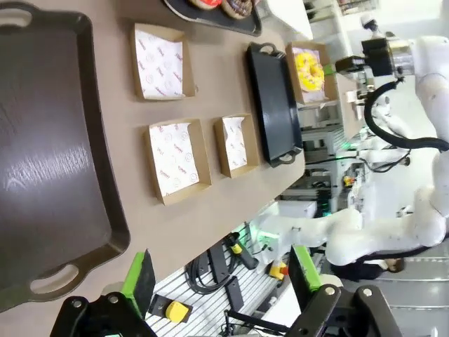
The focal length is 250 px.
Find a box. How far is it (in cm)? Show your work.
Position in the image: (198, 156)
Edges: (171, 121), (184, 198)
Apparent size = √((184 − 171)² + (198 − 121)²) = 78 px
Actual size ≈ 15.0 cm
Depth = focal length × actual size / apparent size = 250 × 15.0 / 78 = 48.1 cm
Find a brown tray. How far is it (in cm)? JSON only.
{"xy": [63, 217], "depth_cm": 31.4}
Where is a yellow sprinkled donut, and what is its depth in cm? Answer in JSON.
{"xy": [311, 74], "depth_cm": 51.1}
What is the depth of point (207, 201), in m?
0.56
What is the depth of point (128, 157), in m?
0.41
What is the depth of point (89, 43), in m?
0.32
